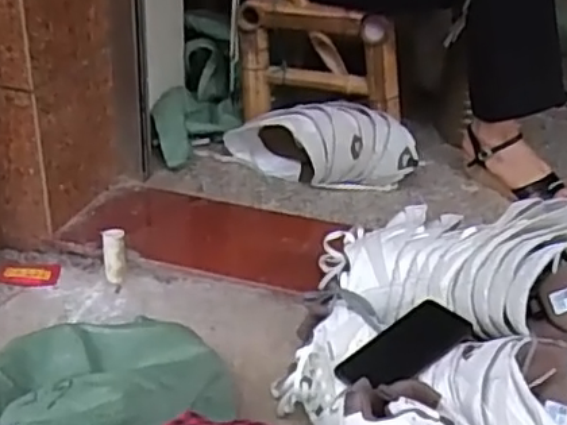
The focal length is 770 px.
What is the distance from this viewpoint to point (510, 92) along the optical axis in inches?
50.49

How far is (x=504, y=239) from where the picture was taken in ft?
3.01

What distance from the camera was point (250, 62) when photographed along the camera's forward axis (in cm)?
142.1

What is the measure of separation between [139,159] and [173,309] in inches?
14.00

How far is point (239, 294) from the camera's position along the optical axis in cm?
112.2

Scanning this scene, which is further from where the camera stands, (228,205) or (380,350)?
(228,205)

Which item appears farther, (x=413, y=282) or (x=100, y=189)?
(x=100, y=189)

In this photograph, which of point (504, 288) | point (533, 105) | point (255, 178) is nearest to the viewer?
point (504, 288)

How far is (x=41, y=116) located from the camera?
1.11 metres

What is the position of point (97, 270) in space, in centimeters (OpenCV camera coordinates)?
(-27.8, 8.7, 115.8)

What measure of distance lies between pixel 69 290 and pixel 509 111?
76.7 centimetres

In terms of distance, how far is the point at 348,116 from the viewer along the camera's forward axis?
1.32 m

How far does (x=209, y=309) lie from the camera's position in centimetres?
109.8

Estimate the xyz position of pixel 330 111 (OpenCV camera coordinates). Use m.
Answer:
(0.080, -0.174, 1.315)

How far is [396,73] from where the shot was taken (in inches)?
54.16

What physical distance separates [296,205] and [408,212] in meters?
0.30

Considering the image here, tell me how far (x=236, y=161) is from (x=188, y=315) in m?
0.43

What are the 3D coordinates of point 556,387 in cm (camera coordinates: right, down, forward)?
(29.6, 19.0, 82.7)

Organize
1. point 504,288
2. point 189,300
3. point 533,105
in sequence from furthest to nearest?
point 533,105 → point 189,300 → point 504,288

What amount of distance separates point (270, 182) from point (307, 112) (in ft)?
0.47

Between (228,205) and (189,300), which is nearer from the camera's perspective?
(189,300)

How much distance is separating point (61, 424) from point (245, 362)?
473 mm

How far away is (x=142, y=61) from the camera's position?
127.8 centimetres
